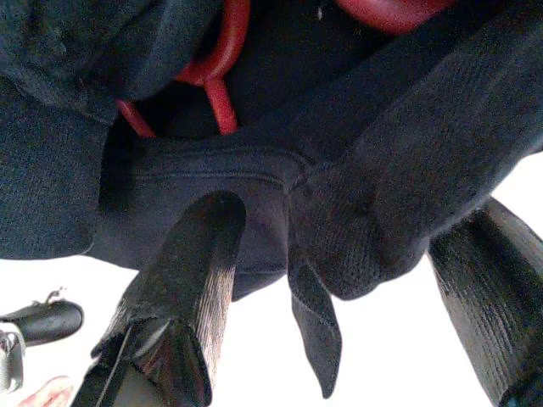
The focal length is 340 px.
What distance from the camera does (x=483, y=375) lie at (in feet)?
0.222

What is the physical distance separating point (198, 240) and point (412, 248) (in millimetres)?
45

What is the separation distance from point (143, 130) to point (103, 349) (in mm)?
104

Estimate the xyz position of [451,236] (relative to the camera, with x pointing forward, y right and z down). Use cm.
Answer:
(7.2, 3.8, 0.8)

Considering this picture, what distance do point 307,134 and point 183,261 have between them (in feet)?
0.181

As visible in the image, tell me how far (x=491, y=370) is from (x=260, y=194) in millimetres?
83

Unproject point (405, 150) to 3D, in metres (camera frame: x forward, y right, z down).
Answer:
(0.069, 0.027, -0.009)

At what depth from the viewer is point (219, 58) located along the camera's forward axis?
112 millimetres

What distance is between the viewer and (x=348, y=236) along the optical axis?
73 millimetres

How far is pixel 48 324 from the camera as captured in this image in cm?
62.1

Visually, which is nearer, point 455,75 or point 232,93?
point 455,75

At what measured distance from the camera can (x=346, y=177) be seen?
8.0 cm

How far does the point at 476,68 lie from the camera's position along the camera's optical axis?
63 mm

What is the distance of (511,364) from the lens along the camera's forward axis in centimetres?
6.0

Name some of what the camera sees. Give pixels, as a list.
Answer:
- red hanger (222, 59)

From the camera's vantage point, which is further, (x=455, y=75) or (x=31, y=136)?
(x=31, y=136)

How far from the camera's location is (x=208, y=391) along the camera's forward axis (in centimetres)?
6.3

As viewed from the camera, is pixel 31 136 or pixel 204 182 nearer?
pixel 31 136
